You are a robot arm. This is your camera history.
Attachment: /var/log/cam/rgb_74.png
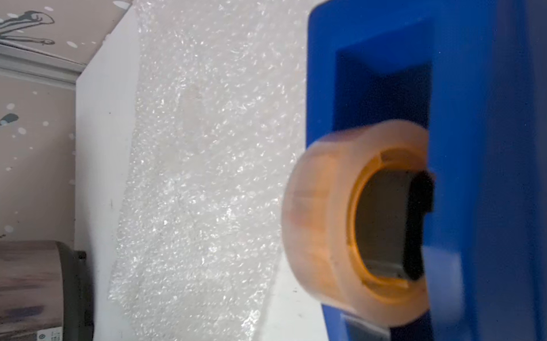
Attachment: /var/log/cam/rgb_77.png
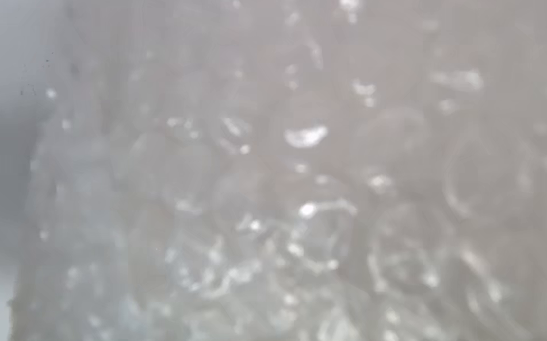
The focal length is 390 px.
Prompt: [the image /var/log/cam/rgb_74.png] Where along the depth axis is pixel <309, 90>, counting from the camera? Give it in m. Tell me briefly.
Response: The camera is 0.111 meters from pixel <309, 90>.

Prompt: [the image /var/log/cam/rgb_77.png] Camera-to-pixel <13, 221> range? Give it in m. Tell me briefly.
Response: The camera is 0.273 meters from pixel <13, 221>.

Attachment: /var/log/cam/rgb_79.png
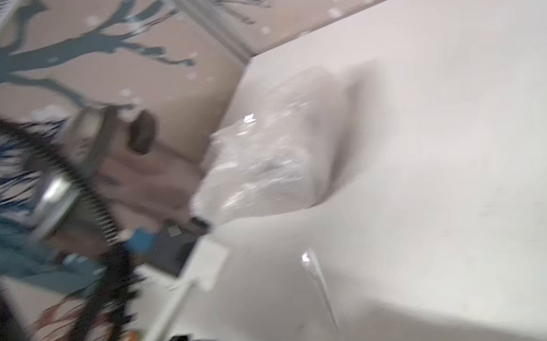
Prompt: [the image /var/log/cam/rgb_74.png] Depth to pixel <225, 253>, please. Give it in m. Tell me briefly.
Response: Pixel <225, 253> sits about 0.293 meters away.

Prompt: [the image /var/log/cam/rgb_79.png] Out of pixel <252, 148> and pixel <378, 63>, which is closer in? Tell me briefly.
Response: Closer: pixel <252, 148>

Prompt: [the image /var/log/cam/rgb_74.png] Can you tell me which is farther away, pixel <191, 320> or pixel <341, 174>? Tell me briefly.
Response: Pixel <191, 320> is the more distant one.

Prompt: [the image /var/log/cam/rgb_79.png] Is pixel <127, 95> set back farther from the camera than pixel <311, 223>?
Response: Yep.

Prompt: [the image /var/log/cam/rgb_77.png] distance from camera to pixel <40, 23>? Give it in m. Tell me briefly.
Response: Maybe 0.250 meters.

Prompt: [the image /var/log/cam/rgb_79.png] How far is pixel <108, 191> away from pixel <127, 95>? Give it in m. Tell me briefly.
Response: It comes to 0.285 meters.

